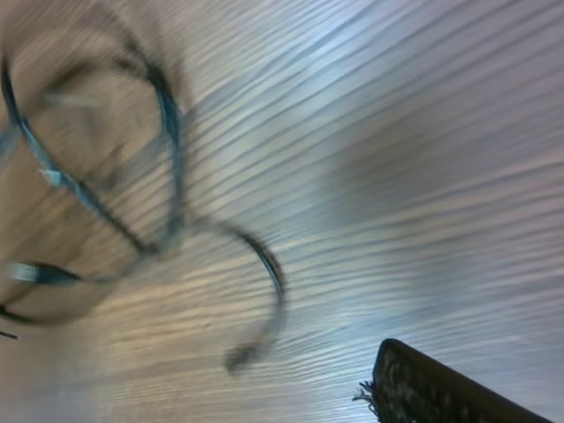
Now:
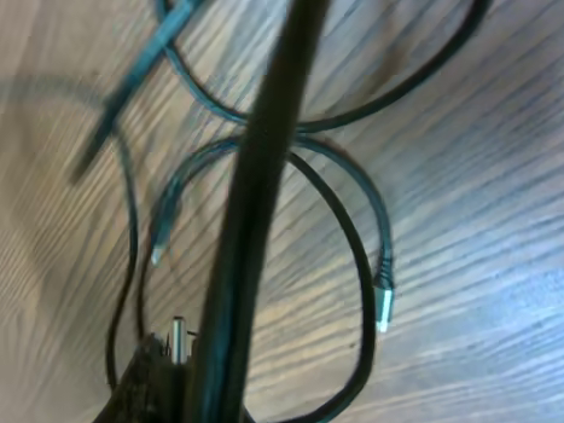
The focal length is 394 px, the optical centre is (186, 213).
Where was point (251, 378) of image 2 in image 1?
[126, 338]
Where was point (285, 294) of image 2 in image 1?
[173, 280]
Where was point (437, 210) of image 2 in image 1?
[275, 253]
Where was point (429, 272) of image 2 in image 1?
[261, 289]
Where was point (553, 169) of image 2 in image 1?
[333, 248]
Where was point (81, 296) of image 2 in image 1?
[17, 242]
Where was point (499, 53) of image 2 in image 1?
[324, 178]
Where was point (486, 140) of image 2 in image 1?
[308, 221]
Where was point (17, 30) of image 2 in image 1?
[47, 34]
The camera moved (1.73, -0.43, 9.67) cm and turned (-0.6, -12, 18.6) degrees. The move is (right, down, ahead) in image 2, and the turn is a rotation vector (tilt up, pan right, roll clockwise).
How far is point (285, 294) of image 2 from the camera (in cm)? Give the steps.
Match in image 1: (173, 280)
Lens distortion: small
Corrected for the turn = (173, 280) rotated by (0.6, 12, -18.6) degrees = (277, 264)
Parallax in y = 264 - 294 = -30 px
Pixels from centre = 264 - 213 = 51 px
Depth = (focal length * move down - pixels from centre * move ahead) / parallax = (394 * (-0.43) - 51 * 9.67) / (-30) = (-169.42 - 493.17) / (-30) = -662.59 / (-30) = 22.1 cm
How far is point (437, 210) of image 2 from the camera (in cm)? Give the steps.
Match in image 1: (275, 253)
Lens distortion: small
Corrected for the turn = (275, 253) rotated by (0.6, 12, -18.6) degrees = (374, 205)
Parallax in x = 374 - 437 = -63 px
Pixels from centre = 374 - 186 = 188 px
Depth = (focal length * move right - pixels from centre * move ahead) / parallax = (394 * 1.73 - 188 * 9.67) / (-63) = (681.62 - 1817.96) / (-63) = -1136.34 / (-63) = 18.0 cm
